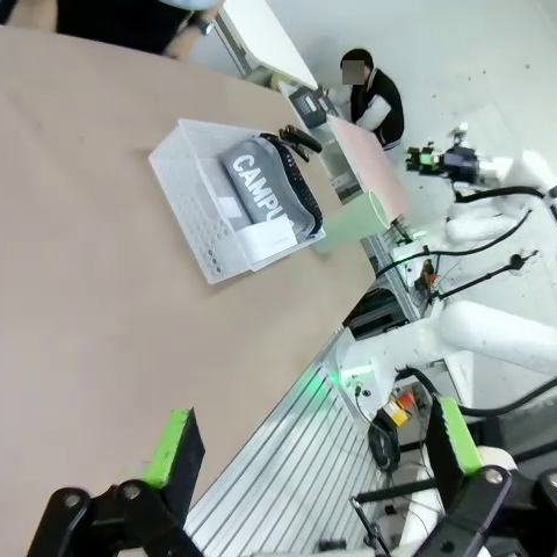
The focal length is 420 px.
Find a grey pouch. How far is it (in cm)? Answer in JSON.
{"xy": [270, 185], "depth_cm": 69.7}
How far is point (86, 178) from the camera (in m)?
0.427
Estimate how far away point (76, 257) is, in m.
0.381
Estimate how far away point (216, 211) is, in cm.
49.4
